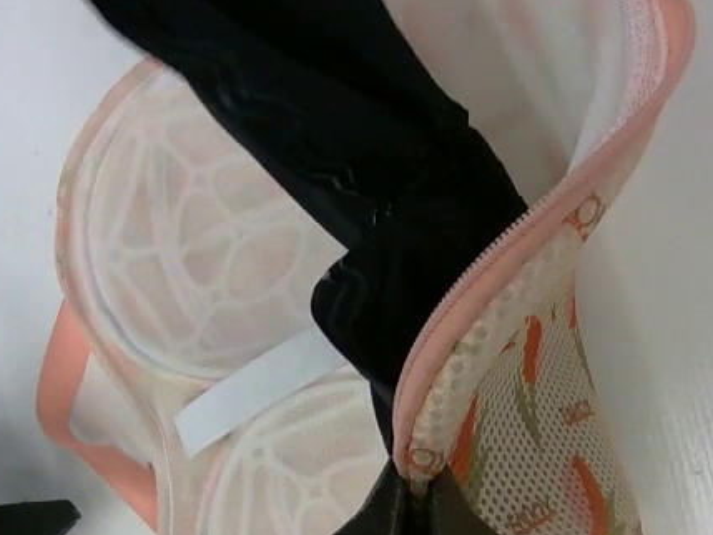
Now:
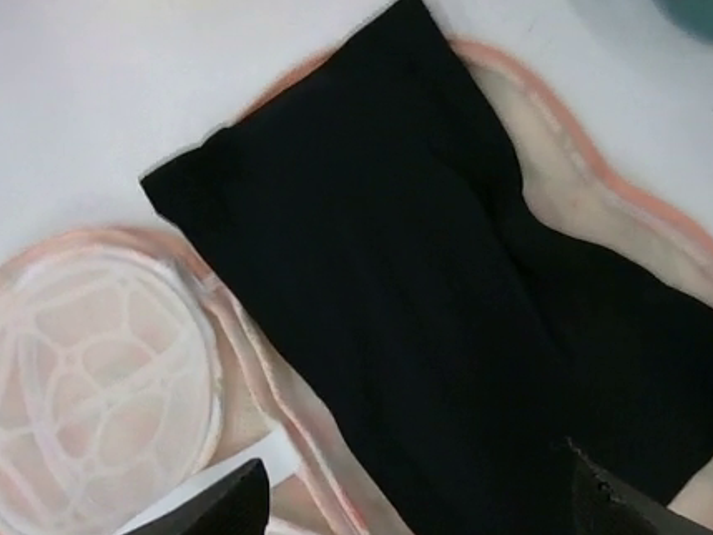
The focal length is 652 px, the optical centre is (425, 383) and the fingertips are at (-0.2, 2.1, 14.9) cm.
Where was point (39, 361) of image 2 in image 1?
[168, 177]
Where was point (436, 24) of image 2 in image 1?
out of view
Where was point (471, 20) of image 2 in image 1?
out of view
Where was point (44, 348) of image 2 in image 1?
[174, 163]
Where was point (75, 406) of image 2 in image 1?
[204, 231]
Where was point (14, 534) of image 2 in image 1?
[138, 355]
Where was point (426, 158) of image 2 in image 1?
out of view
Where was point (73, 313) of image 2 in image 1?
[207, 128]
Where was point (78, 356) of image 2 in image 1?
[210, 177]
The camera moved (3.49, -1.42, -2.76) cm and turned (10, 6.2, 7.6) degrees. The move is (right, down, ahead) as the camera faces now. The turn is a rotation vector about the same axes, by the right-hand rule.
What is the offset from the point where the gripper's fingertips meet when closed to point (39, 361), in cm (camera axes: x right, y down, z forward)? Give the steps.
Same point in image 1: (168, 177)
Lens distortion: small, but the parallax is too slight for a reliable depth
Depth by eye ≈ 32.5 cm
Right of the camera ≈ -19.5 cm
Down from the camera ≈ -1.1 cm
From the fingertips = (right, down, depth) - fingertips = (-19.5, -1.1, 32.5) - (-0.2, 2.1, 14.9) = (-19.3, -3.2, 17.6) cm
If I closed now, would that point be between the fingertips? no
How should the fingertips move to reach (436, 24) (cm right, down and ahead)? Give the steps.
Same point in image 1: out of view, so can't triangulate
Depth by eye ≈ 31.8 cm
Right of the camera ≈ 0.5 cm
Down from the camera ≈ -17.7 cm
From the fingertips = (right, down, depth) - fingertips = (0.5, -17.7, 31.8) - (-0.2, 2.1, 14.9) = (0.7, -19.8, 16.9) cm
If I closed now, would that point be between the fingertips? no
